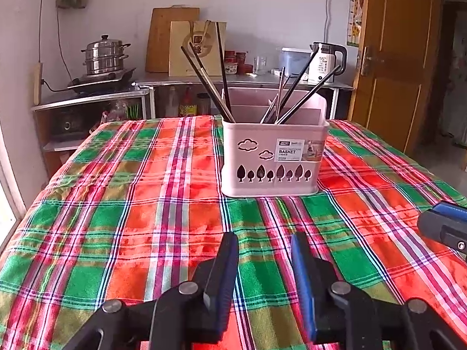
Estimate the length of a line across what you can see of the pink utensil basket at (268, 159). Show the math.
True span: about 14.0 cm
Edges: (224, 142), (324, 144)
Span in pixels = sqrt((324 - 224)^2 + (144 - 142)^2) = 100 px
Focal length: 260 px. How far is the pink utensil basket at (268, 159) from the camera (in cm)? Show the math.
Distance from the camera = focal length * true span / span in pixels = 260 * 14.0 / 100 = 36.4 cm
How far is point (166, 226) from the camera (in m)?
0.291
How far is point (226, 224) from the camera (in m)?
0.311
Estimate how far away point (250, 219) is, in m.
0.323
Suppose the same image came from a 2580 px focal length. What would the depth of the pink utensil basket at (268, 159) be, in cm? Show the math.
Distance from the camera = focal length * true span / span in pixels = 2580 * 14.0 / 100 = 361.2 cm
